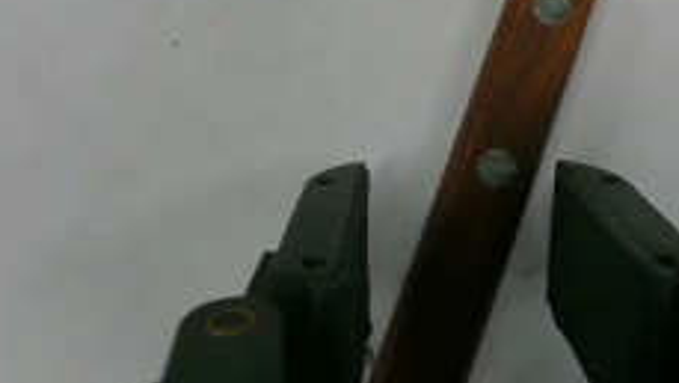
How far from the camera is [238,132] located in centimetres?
11.6

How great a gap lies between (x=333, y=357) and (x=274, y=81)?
59 mm

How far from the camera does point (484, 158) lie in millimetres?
103

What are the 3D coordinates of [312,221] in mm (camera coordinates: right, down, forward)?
(-3, 4, 81)

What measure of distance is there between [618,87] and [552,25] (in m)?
0.018

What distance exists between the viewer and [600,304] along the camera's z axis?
0.255 ft

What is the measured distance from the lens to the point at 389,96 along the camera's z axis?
0.366 feet

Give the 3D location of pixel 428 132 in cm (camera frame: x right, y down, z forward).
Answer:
(1.6, -1.0, 11.1)

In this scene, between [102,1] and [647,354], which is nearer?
[647,354]

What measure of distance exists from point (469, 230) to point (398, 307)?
0.059 ft

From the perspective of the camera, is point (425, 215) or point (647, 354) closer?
point (647, 354)

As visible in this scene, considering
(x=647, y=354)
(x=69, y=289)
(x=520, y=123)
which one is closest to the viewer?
(x=647, y=354)

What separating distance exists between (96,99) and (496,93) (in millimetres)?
70

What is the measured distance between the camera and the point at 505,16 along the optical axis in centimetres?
10.1

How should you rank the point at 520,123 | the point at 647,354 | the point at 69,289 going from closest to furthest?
the point at 647,354, the point at 520,123, the point at 69,289

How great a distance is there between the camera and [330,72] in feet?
0.370

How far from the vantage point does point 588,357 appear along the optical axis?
0.269 feet

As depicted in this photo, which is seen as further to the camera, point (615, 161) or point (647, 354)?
point (615, 161)

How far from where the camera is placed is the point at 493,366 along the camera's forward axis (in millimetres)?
113

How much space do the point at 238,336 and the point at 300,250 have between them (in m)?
0.013

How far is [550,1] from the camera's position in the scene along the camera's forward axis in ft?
0.322

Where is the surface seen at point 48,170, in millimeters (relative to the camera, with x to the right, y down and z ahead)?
(-52, -4, 122)

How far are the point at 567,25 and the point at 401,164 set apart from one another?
0.036 metres
